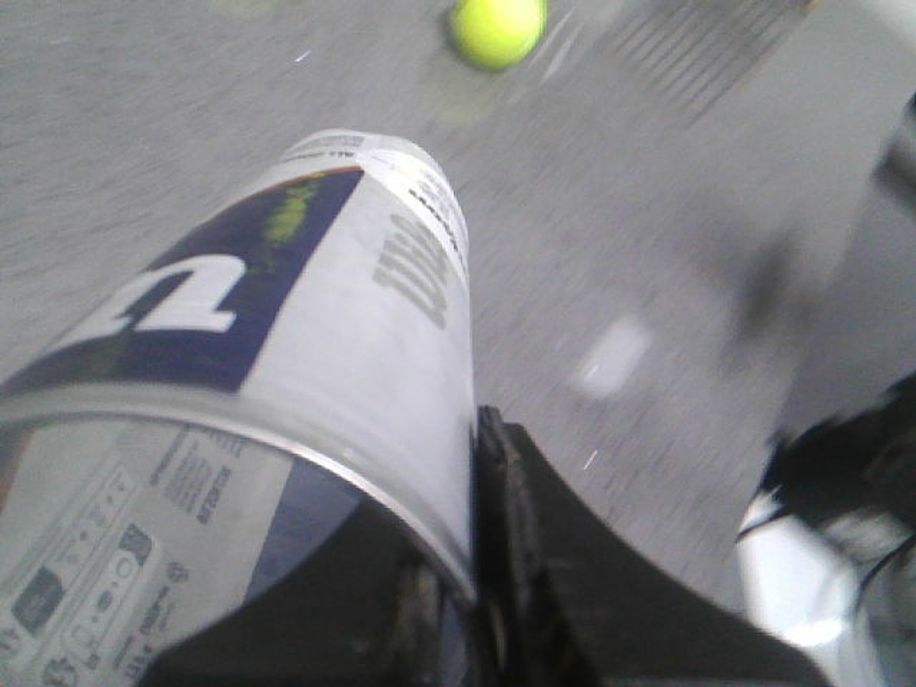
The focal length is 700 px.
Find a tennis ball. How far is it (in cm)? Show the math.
Location: (494, 32)
Edges: (452, 35), (540, 35)
Span in the image = 540 − 452 = 88 px
Physical span ≈ 6.7 cm
Distance from the camera = focal length × physical span / span in the image = 700 × 6.7 / 88 = 53.3 cm
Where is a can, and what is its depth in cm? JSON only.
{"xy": [275, 379], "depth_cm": 8.5}
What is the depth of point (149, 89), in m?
0.366
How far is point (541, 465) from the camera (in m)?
0.103
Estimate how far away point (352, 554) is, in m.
0.077
